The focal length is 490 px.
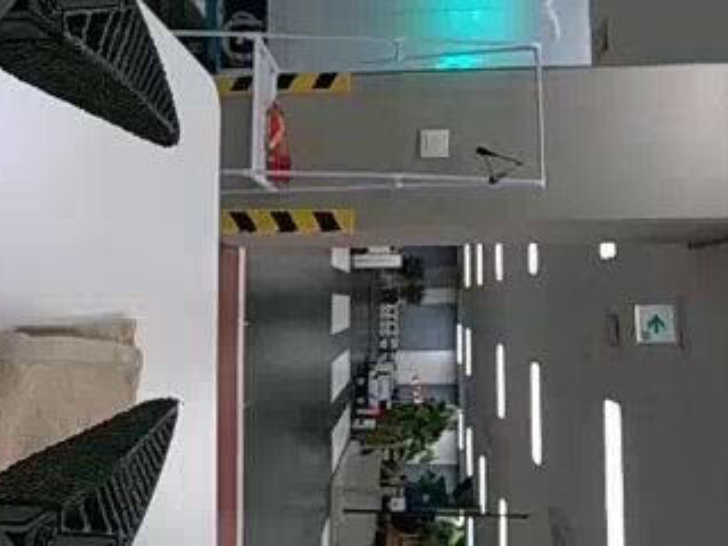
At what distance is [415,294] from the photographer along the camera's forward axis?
13009 mm

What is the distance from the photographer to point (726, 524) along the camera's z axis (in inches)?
100.05

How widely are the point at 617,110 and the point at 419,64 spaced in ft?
2.902

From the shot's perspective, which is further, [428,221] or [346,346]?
[346,346]

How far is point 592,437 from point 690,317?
2.034 m

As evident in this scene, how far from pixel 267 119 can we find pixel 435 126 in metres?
0.726

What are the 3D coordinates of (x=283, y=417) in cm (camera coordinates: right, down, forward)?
(-68.1, 122.6, 419.8)

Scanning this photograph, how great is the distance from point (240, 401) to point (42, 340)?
2.944 metres

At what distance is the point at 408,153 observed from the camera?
2.160 meters

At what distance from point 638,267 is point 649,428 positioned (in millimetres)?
1132

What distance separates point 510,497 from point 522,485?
2.829ft

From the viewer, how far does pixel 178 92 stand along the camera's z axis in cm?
52.5

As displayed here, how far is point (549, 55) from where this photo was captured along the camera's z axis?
7.163 ft

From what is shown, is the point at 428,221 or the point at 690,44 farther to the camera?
the point at 690,44

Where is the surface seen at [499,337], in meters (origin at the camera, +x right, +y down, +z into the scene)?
(2.454, 1.174, 8.866)

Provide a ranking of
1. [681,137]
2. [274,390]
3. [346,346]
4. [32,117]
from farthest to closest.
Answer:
[346,346] → [274,390] → [681,137] → [32,117]

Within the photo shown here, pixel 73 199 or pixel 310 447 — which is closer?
pixel 73 199

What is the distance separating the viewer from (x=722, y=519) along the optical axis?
2.569 meters

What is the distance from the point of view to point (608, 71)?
6.906 ft

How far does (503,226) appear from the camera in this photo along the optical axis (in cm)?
222.5

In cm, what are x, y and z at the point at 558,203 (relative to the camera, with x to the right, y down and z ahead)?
(83.1, -29.6, 207.8)

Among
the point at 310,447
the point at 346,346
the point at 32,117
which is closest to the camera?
the point at 32,117

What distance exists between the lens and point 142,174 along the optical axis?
453 millimetres
